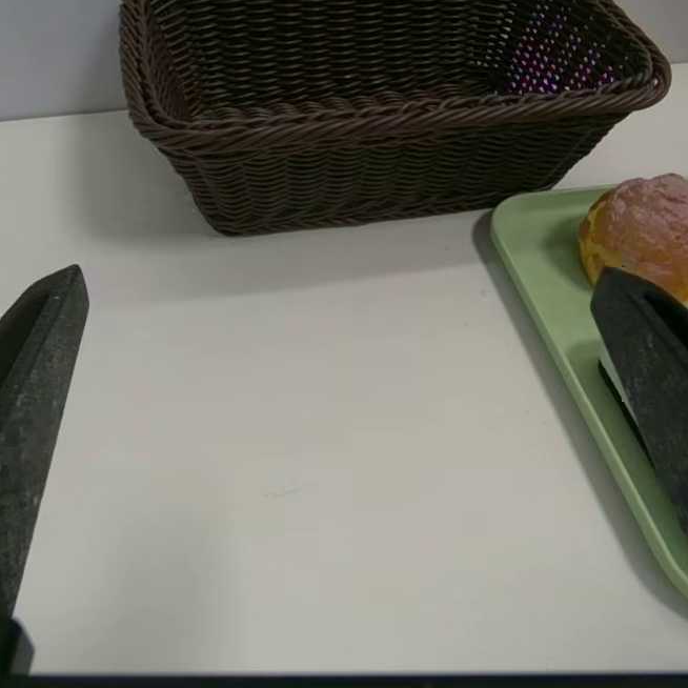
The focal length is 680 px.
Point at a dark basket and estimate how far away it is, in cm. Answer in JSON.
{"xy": [385, 81], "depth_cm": 51.2}
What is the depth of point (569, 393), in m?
0.341
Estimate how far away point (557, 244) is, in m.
0.409
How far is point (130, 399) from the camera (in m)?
0.343
